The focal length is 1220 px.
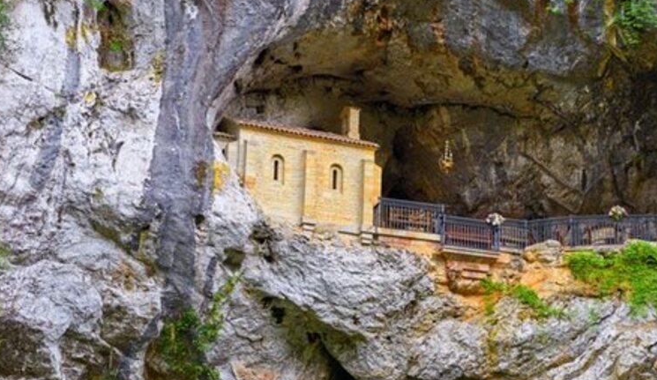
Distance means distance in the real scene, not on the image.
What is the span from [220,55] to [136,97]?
2268 millimetres

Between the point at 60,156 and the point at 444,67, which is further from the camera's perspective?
the point at 444,67

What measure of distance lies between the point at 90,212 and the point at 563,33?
1202 cm

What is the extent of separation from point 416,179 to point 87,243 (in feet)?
37.1

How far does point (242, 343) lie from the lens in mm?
25986

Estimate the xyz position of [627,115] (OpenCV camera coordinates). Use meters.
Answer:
(7.62, -1.92, 30.84)

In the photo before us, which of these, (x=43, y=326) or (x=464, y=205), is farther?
(x=464, y=205)

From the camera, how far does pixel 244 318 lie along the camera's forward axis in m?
25.9

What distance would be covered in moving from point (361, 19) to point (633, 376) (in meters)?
10.1

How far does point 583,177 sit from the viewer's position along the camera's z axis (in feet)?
104

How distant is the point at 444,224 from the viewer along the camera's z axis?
92.3 ft

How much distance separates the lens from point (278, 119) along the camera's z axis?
30273 mm

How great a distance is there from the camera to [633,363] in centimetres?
2491

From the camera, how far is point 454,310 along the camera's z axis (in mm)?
26924

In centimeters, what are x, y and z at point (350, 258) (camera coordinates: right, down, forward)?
(48, 149, 2656)

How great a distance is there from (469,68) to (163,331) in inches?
397

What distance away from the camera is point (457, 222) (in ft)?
92.5

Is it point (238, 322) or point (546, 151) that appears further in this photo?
point (546, 151)

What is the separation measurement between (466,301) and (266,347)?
4573 mm

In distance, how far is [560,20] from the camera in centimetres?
2848

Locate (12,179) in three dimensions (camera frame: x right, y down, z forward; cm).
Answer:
(-574, -19, 2273)
